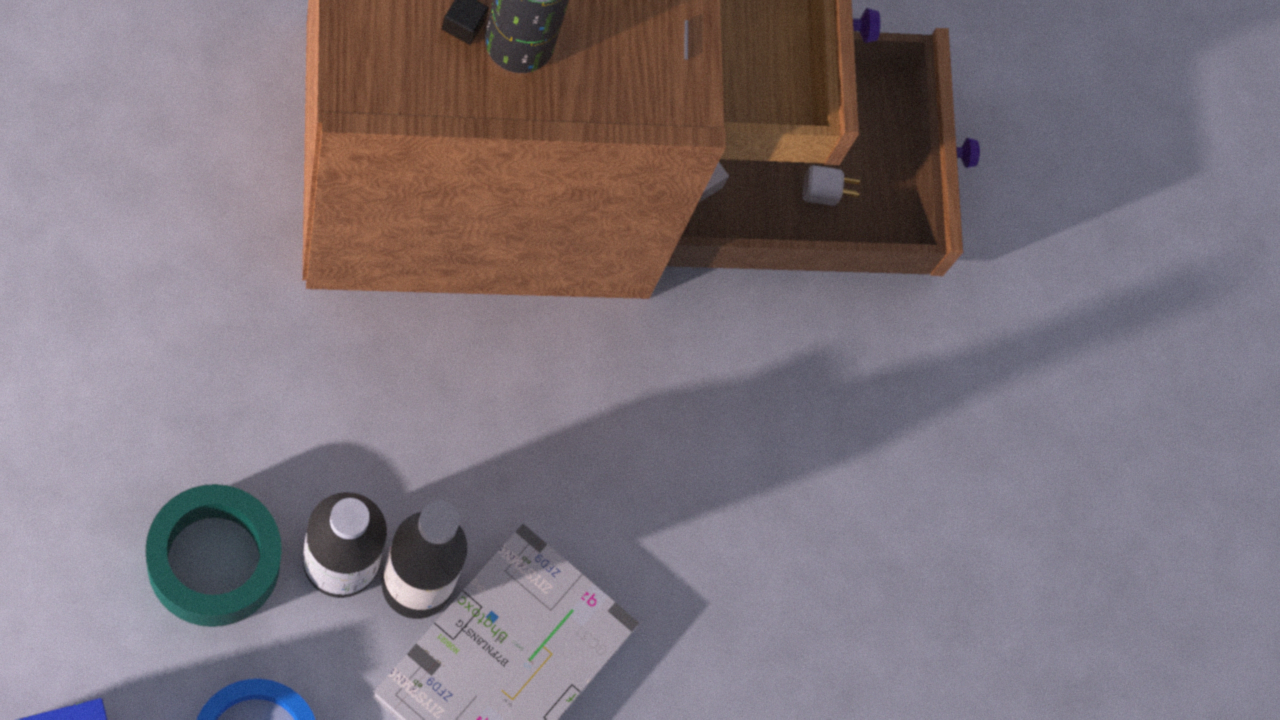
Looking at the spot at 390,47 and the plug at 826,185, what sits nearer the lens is the spot at 390,47.
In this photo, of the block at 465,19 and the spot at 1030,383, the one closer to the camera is the block at 465,19.
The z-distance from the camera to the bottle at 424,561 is 1.96 m.
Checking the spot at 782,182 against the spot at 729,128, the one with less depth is the spot at 729,128.
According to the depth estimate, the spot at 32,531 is 2.09 m from the camera.
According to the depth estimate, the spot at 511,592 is 2.11 m from the camera.
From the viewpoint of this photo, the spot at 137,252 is 2.17 m away.
